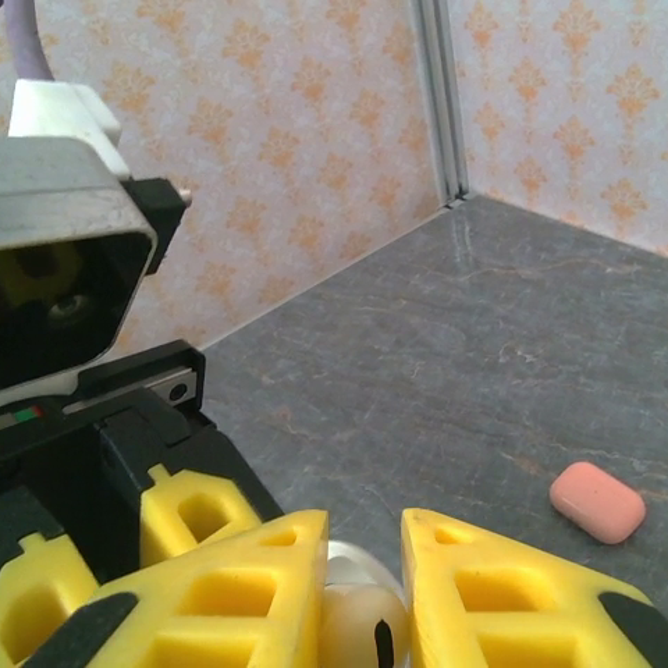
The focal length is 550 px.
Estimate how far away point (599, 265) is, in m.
0.61
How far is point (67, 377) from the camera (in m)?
0.14
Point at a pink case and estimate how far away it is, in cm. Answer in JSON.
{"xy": [587, 494], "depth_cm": 38.0}
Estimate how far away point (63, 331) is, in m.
0.10
